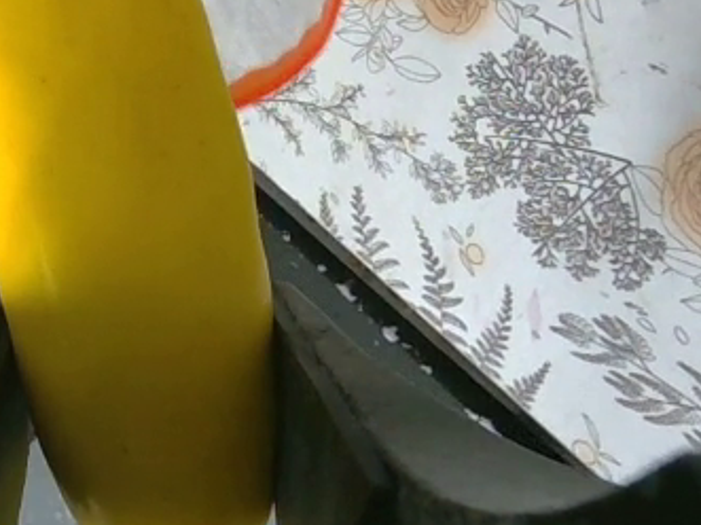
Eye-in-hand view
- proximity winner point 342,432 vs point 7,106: point 342,432
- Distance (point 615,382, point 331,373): 228 mm
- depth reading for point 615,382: 313 mm
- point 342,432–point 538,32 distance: 233 mm
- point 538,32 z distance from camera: 295 mm
